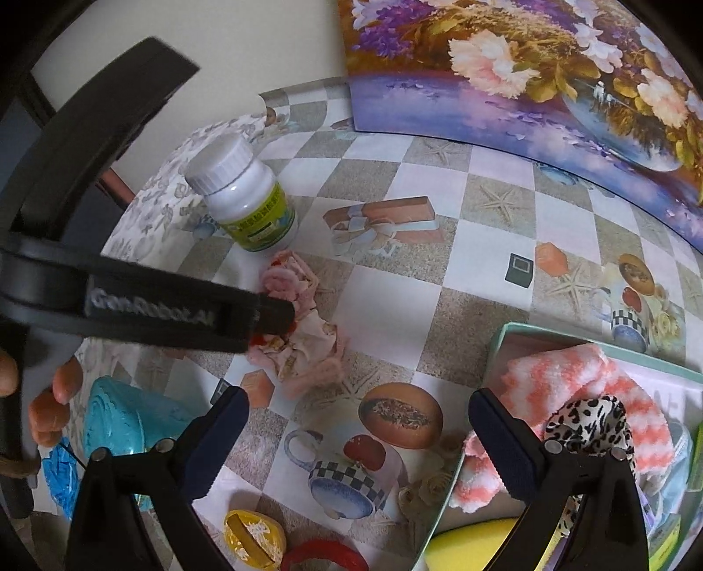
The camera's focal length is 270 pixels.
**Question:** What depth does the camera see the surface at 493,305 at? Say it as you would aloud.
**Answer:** seventeen centimetres

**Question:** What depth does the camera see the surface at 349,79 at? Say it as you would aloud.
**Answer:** twenty-two centimetres

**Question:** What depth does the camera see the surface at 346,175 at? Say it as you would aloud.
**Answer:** twenty-four centimetres

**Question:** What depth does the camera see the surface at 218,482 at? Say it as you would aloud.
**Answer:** sixteen centimetres

